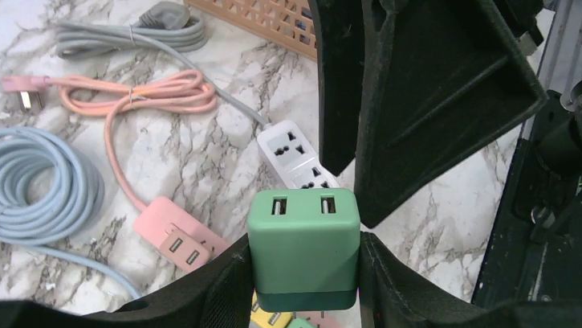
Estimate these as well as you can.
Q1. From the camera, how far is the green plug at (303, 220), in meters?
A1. 0.120

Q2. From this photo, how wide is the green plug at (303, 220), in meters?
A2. 0.038

